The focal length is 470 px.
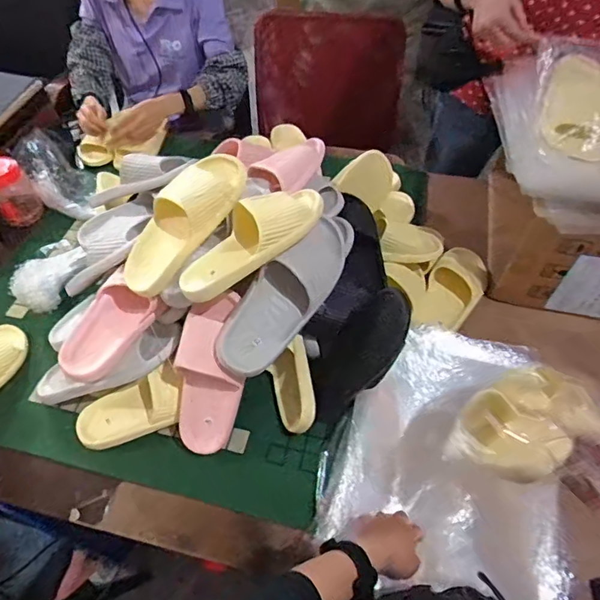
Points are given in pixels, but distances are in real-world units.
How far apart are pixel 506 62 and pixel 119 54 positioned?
0.931m

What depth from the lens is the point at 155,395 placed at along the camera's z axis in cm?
74.7

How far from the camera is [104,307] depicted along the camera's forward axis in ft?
2.414

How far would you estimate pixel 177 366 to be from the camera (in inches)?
27.03

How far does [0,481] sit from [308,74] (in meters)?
1.274

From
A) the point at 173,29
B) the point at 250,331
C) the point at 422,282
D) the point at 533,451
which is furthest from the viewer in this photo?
the point at 173,29

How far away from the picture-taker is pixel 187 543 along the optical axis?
0.689m

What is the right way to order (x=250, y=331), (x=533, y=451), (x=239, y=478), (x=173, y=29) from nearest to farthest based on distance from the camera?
(x=533, y=451)
(x=250, y=331)
(x=239, y=478)
(x=173, y=29)

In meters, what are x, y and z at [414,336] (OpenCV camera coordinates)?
(0.195, 0.062, 0.805)

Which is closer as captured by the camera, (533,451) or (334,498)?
(533,451)

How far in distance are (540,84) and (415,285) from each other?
383 millimetres

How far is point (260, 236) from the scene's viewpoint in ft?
2.094

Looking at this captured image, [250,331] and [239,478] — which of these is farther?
[239,478]

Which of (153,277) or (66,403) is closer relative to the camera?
(153,277)

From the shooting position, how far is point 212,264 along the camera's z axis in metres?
0.663

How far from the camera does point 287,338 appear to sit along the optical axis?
0.704 m

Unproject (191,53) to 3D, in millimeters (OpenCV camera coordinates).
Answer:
(-274, -620, 1190)

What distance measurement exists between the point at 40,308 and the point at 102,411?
0.905 ft

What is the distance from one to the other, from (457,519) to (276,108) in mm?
1139

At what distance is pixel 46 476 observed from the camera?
729 millimetres

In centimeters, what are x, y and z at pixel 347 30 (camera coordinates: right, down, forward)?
(12.6, -71.3, 125.1)

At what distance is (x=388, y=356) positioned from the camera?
2.301 ft

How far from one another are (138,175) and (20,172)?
342 millimetres
